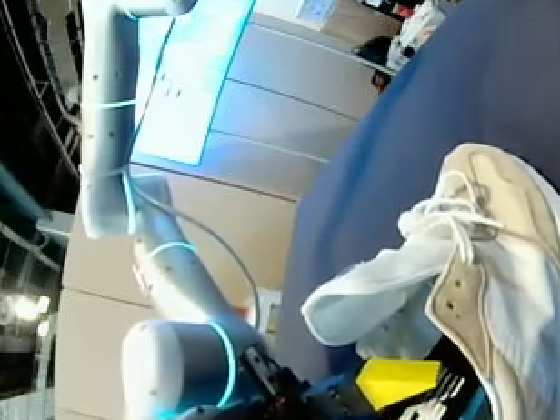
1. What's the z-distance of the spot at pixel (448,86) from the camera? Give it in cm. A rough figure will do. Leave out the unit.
45
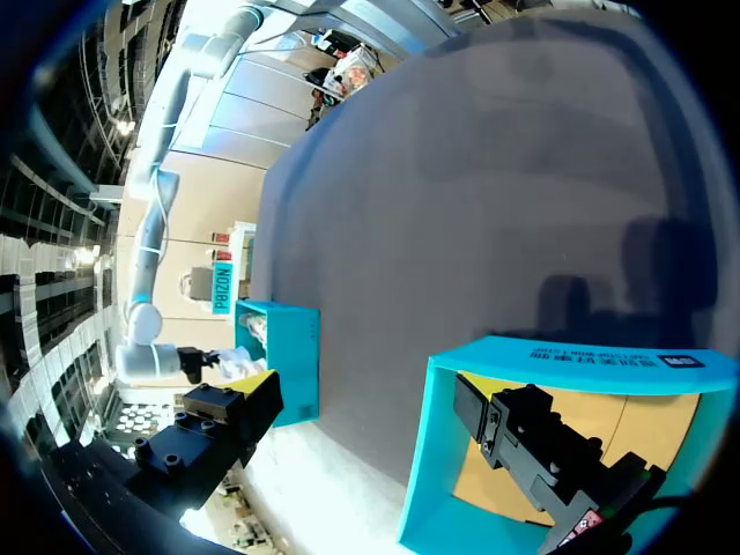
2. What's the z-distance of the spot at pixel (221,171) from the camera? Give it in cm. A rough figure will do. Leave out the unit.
181
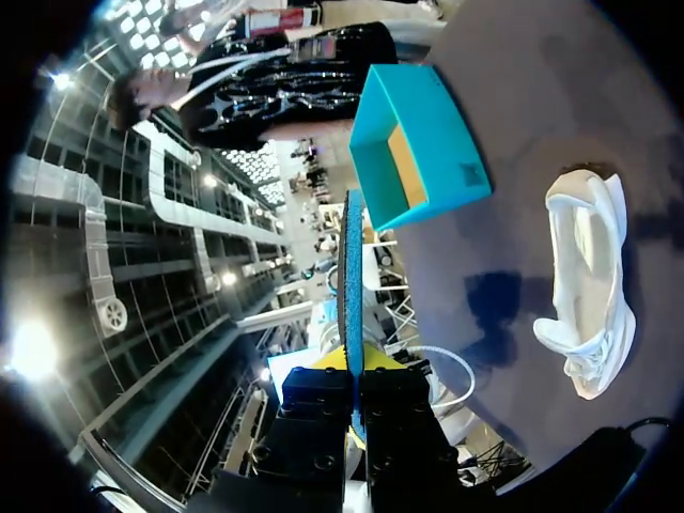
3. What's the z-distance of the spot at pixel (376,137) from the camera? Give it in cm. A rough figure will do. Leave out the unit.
62
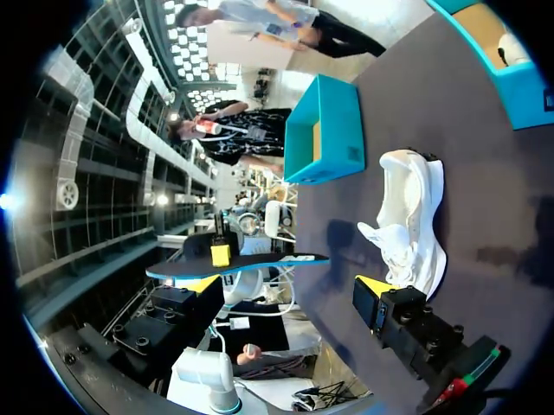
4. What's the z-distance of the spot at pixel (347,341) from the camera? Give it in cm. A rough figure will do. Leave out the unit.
47
